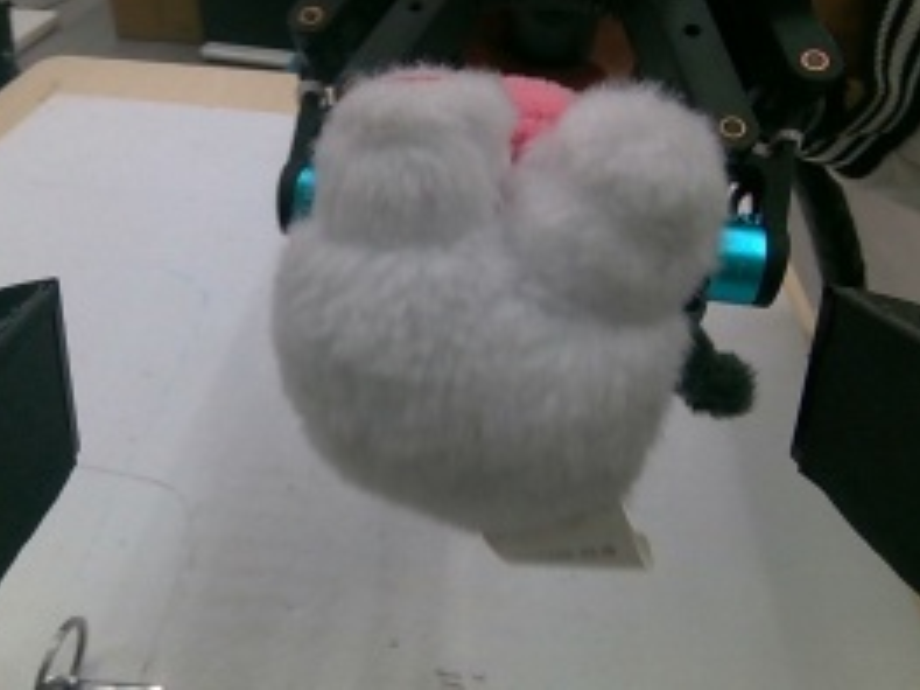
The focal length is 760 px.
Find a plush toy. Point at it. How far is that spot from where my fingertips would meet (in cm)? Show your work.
Where the fingertips would meet: pixel (427, 310), depth ~ 11.2 cm
Plush toy: pixel (498, 260), depth ~ 7.7 cm
Forward = object depth - fingertip depth = 7.7 - 11.2 = -3.5 cm
Right of the fingertips ~ 0.4 cm
Down from the fingertips ~ -0.7 cm
Distance = sqrt(forward**2 + right**2 + down**2) = sqrt((-3.5)**2 + 0.4**2 + (-0.7)**2) = 3.6 cm
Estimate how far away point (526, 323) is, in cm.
7.6
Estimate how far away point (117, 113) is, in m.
0.556
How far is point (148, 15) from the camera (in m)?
2.285
